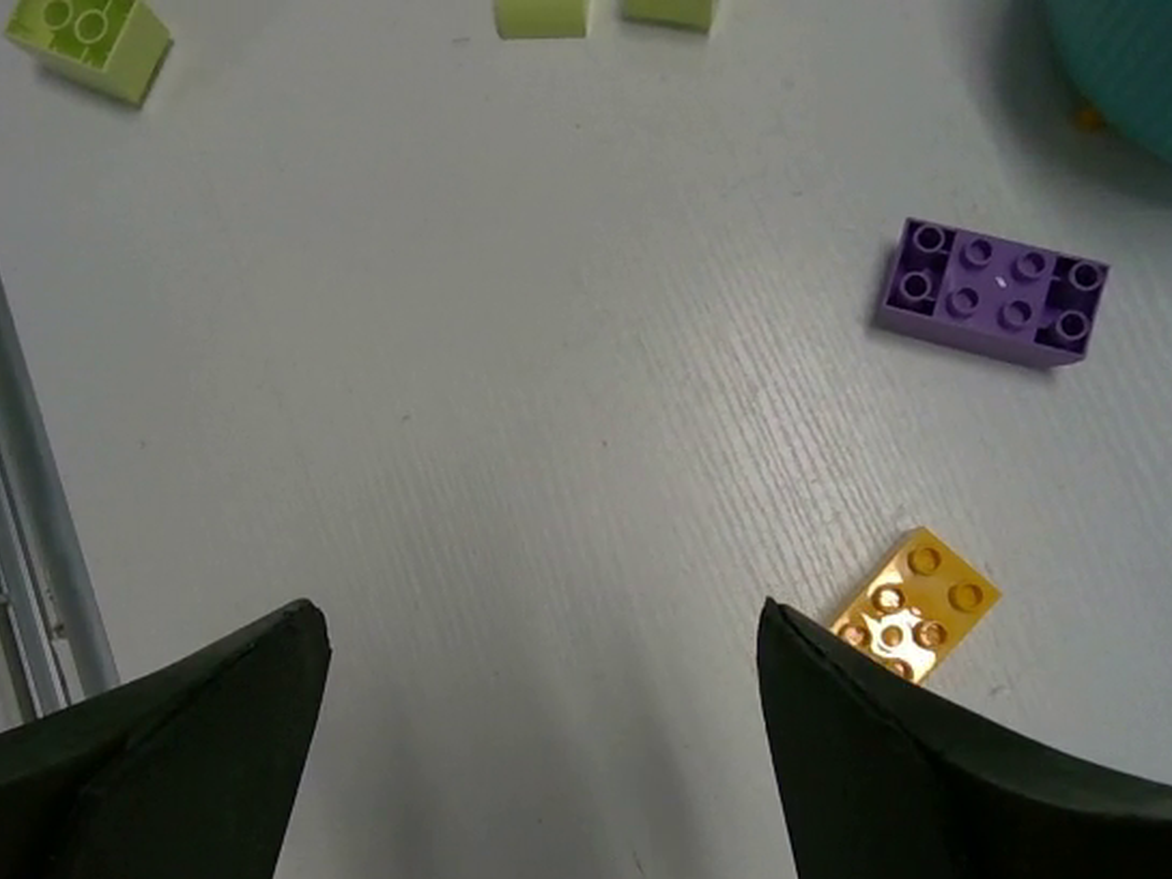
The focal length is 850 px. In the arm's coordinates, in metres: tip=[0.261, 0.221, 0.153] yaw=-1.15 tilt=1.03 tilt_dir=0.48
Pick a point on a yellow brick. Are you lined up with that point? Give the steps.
Yellow brick: pixel (917, 607)
Where the gripper would land, going straight down: (600, 632)
Gap right in the picture ≈ 0.099 m
Gap up in the picture ≈ 0.008 m
Picture right, in the arm's axes = (cos(yaw), sin(yaw)) = (cos(-1.15), sin(-1.15)) = (0.408, -0.913)
Picture up, in the arm's axes = (-sin(yaw), cos(yaw)) = (0.913, 0.408)
Move = gap right × picture right + gap up × picture up = 0.099 × (0.408, -0.913) + 0.008 × (0.913, 0.408) = (0.048, -0.087) m
Target = tip + move = (0.261, 0.221) + (0.048, -0.087) = (0.309, 0.134) m
Length of the move = √(0.048² + (-0.087)²) = 0.099 m
Lined up (within 0.02 m)? 0.099 ≥ 0.02, so no
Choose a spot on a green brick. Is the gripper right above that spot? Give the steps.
Green brick: pixel (106, 44)
Where the gripper would land, going straight down: (600, 632)
Gap right in the picture ≈ -0.182 m
Gap up in the picture ≈ 0.214 m
Picture right, in the arm's axes = (cos(yaw), sin(yaw)) = (cos(-1.15), sin(-1.15)) = (0.408, -0.913)
Picture up, in the arm's axes = (-sin(yaw), cos(yaw)) = (0.913, 0.408)
Move = gap right × picture right + gap up × picture up = -0.182 × (0.408, -0.913) + 0.214 × (0.913, 0.408) = (0.121, 0.253) m
Target = tip + move = (0.261, 0.221) + (0.121, 0.253) = (0.382, 0.474) m
Length of the move = √(0.121² + 0.253²) = 0.280 m
Lined up (within 0.02 m)? 0.280 ≥ 0.02, so no
